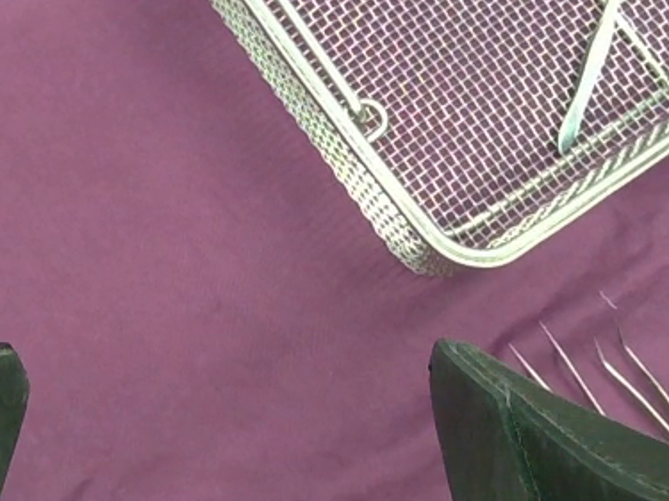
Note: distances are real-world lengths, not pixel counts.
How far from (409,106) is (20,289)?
198 mm

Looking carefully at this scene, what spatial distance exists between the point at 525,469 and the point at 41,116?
0.928 feet

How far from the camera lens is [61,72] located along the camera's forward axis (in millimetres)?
318

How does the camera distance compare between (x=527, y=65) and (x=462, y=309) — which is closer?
(x=462, y=309)

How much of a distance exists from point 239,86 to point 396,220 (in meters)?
0.108

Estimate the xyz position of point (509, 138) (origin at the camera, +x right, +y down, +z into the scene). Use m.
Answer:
(0.082, -0.053, 0.344)

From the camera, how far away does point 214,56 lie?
0.330m

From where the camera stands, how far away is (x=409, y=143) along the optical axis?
1.093ft

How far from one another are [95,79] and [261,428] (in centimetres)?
17.9

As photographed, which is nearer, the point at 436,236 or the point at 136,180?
the point at 436,236

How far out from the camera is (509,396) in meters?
0.110

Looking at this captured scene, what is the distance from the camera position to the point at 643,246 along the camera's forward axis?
340mm

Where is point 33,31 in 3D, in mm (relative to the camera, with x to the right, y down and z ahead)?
(-143, -104, 320)

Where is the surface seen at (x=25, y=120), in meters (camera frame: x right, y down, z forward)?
(-0.143, -0.061, 0.312)

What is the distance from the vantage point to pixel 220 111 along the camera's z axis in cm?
32.6

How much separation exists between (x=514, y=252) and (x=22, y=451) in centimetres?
21.9

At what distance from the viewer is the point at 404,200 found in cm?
26.1

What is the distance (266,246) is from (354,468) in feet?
0.345

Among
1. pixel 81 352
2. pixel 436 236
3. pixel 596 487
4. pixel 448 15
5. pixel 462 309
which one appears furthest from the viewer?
pixel 448 15

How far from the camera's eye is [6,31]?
0.318 m

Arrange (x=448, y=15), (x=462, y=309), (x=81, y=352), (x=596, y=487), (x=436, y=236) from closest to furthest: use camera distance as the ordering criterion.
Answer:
(x=596, y=487)
(x=436, y=236)
(x=81, y=352)
(x=462, y=309)
(x=448, y=15)

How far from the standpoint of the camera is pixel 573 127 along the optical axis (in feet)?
1.124

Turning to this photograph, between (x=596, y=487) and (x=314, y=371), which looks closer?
(x=596, y=487)
